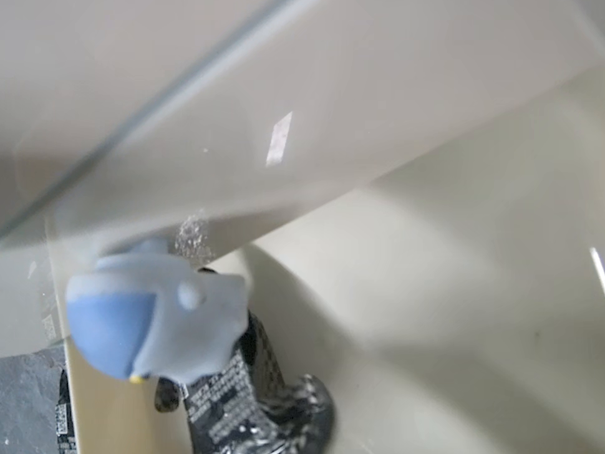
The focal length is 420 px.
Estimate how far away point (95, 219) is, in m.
0.063
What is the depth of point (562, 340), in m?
0.110
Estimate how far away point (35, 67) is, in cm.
3.4
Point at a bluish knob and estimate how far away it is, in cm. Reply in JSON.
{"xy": [142, 320], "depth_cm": 6.7}
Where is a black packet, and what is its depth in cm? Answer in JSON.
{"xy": [231, 412], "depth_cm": 13.9}
